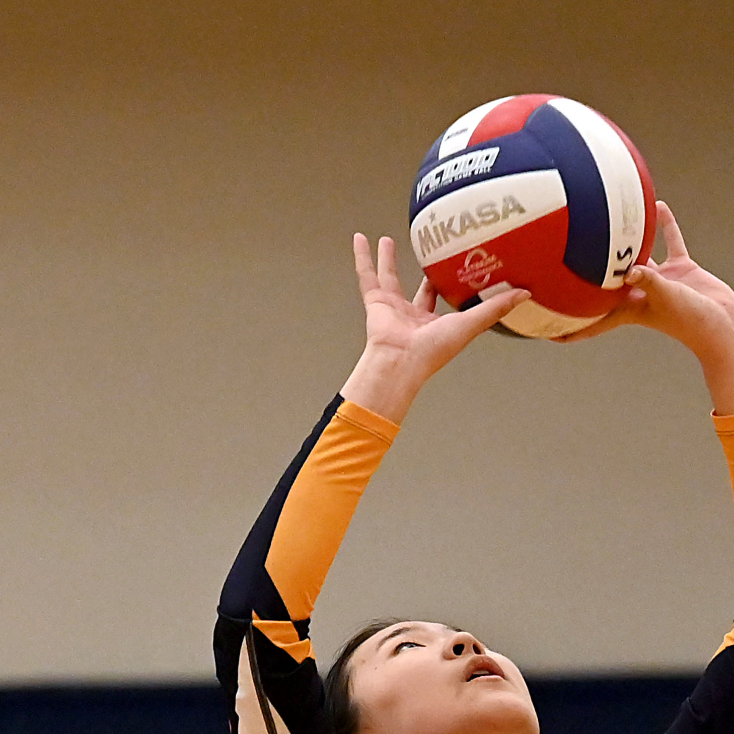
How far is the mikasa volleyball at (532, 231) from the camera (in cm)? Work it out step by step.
Edge pixels: (410, 215), (656, 215)
Physical size ≈ 17.7 cm
Size in the image = 656 - 410 = 246 px
Focal length ≈ 9070 px
Depth = focal length × physical size / size in the image = 9070 × 17.7 / 246 = 652.6 cm
